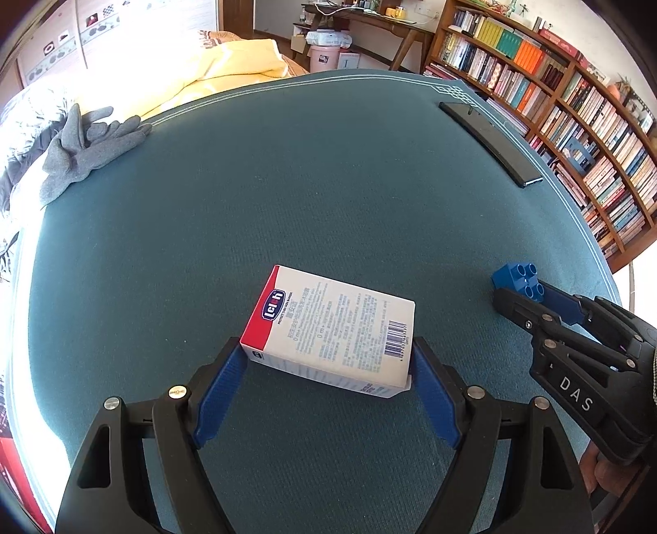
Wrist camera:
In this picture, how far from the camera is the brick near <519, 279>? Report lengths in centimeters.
13.1
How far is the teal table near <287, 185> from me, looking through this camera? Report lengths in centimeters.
17.9
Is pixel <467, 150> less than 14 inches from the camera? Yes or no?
yes
